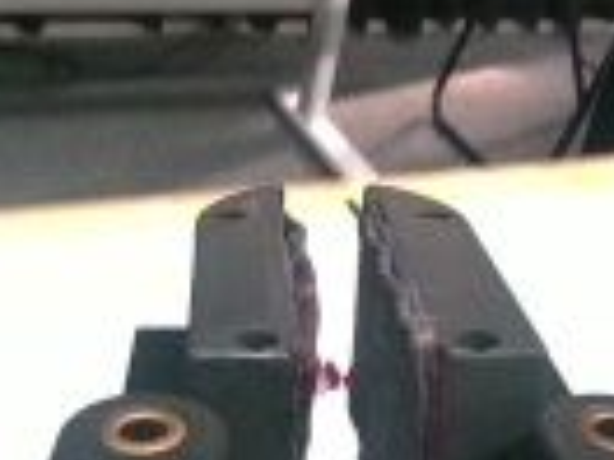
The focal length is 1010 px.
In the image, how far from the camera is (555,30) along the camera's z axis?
101.65 inches

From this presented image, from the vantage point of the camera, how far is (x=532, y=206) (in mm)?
520

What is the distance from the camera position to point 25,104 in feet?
6.16

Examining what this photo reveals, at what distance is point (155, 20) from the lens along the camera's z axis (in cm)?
221.7

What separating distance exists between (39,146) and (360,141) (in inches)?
23.37

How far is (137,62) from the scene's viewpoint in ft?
6.99

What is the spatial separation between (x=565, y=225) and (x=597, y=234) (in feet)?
0.05

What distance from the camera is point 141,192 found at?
1.68 m

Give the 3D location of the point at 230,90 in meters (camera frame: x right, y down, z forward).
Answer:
(-0.162, -0.287, 2.084)

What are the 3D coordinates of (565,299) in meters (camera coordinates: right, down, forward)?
(0.112, 0.031, 0.451)

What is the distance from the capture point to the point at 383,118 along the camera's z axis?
2.03 meters

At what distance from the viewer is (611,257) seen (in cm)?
48.8

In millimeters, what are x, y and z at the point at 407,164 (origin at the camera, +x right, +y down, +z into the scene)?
(179, -118, 1875)

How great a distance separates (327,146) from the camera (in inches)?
74.16
